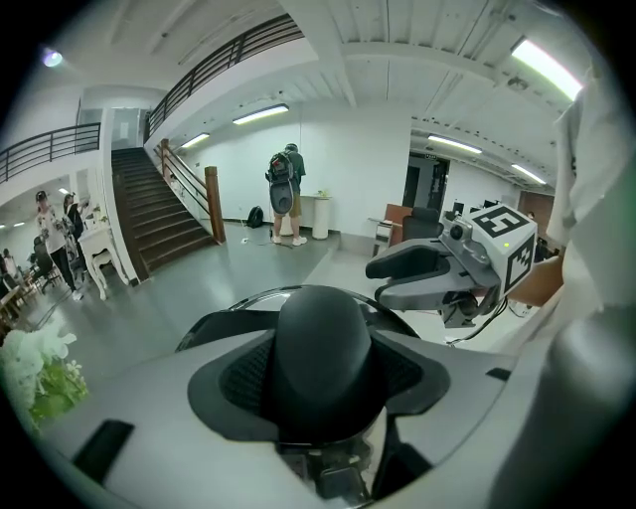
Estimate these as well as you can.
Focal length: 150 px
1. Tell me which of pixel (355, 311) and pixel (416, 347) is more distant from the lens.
pixel (355, 311)
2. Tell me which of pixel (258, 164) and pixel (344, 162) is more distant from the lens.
pixel (258, 164)
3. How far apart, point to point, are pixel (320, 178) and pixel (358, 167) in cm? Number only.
72
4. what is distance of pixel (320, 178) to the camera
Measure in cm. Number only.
264
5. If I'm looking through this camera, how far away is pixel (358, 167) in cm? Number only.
237
